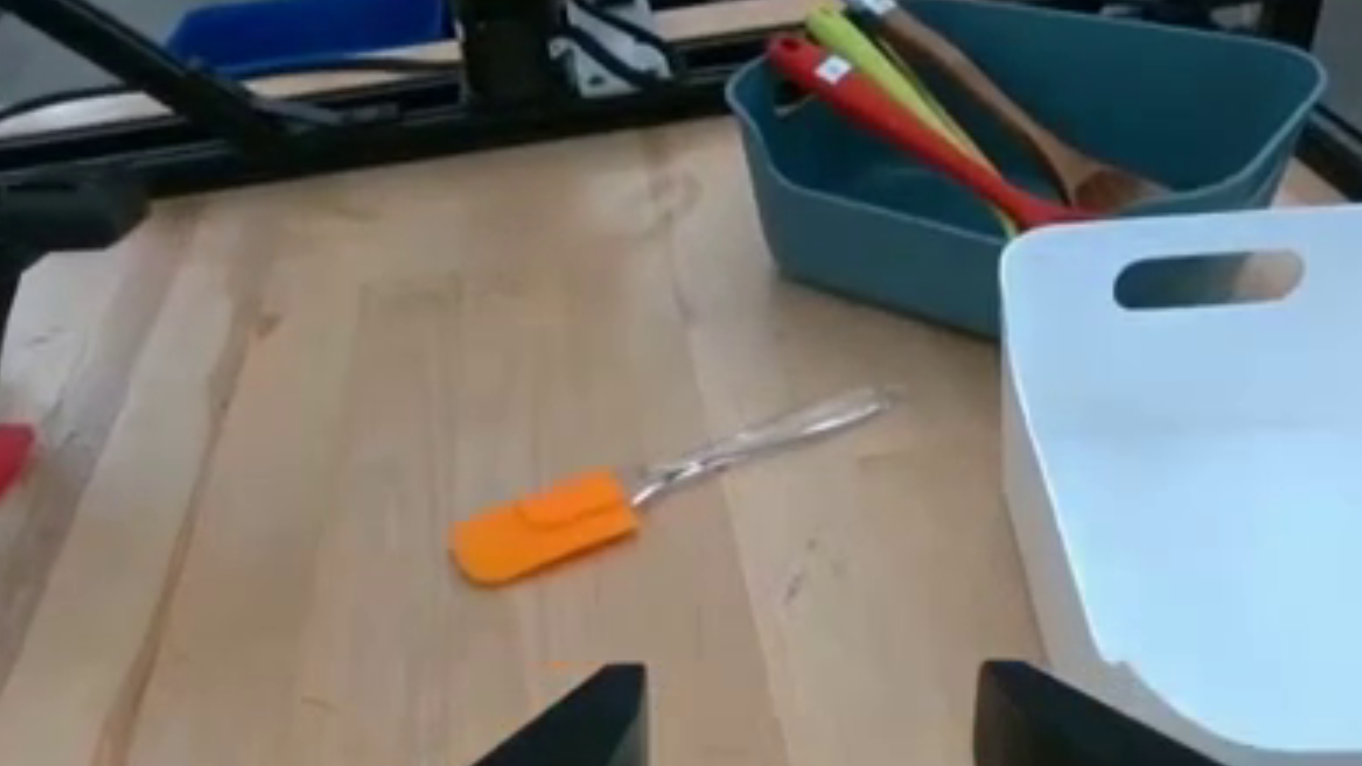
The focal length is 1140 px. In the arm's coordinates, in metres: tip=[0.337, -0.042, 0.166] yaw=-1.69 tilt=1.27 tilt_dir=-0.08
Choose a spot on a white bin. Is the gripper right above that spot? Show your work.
White bin: pixel (1360, 543)
Going straight down, the gripper lands: below the picture
Error right in the picture ≈ 0.169 m
Error up in the picture ≈ 0.186 m
Picture right, in the arm's axes = (cos(yaw), sin(yaw)) = (cos(-1.69), sin(-1.69)) = (-0.119, -0.993)
Picture up, in the arm's axes = (-sin(yaw), cos(yaw)) = (0.993, -0.119)
Move = error right × picture right + error up × picture up = 0.169 × (-0.119, -0.993) + 0.186 × (0.993, -0.119) = (0.165, -0.190) m
New position = tip + move = (0.337, -0.042) + (0.165, -0.190) = (0.502, -0.232) m
Distance to move = √(0.165² + (-0.190)²) = 0.252 m
Lined up (within 0.02 m)? 0.252 ≥ 0.02, so no
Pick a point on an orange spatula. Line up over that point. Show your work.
Orange spatula: pixel (544, 533)
Going straight down, the gripper lands: below the picture
Error right in the picture ≈ -0.081 m
Error up in the picture ≈ 0.217 m
Picture right, in the arm's axes = (cos(yaw), sin(yaw)) = (cos(-1.69), sin(-1.69)) = (-0.119, -0.993)
Picture up, in the arm's axes = (-sin(yaw), cos(yaw)) = (0.993, -0.119)
Move = error right × picture right + error up × picture up = -0.081 × (-0.119, -0.993) + 0.217 × (0.993, -0.119) = (0.225, 0.055) m
New position = tip + move = (0.337, -0.042) + (0.225, 0.055) = (0.562, 0.013) m
Distance to move = √(0.225² + 0.055²) = 0.232 m
Lined up to begin with (within 0.02 m)? 0.232 ≥ 0.02, so no
